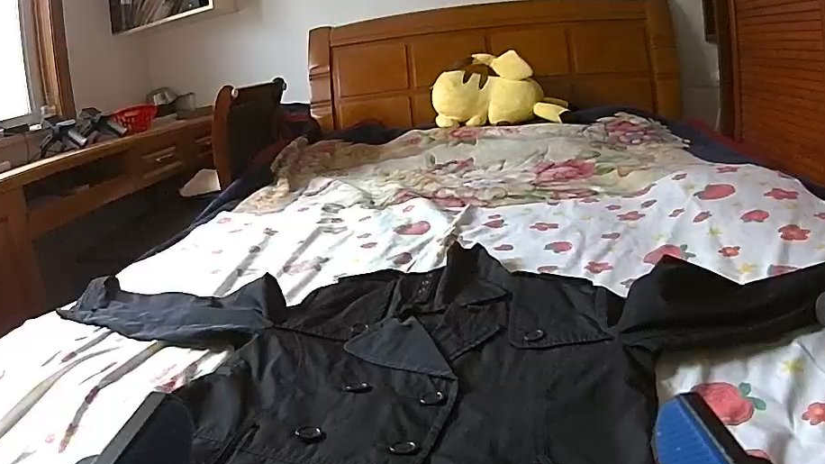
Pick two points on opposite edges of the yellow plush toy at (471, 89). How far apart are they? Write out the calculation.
Actual size ≈ 36.6 cm
Edge pixels: (432, 92), (539, 85)
Apparent size = √((539 - 432)² + (92 - 85)²) = 107 px
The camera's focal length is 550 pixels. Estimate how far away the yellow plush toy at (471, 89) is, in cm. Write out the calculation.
Distance from the camera = focal length · actual size / apparent size = 550 · 36.6 / 107 = 188.1 cm
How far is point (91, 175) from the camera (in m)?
1.51
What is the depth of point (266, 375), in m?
0.57
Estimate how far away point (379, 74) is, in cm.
204.1
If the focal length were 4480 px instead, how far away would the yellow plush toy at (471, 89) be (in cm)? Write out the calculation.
Distance from the camera = focal length · actual size / apparent size = 4480 · 36.6 / 107 = 1532.4 cm
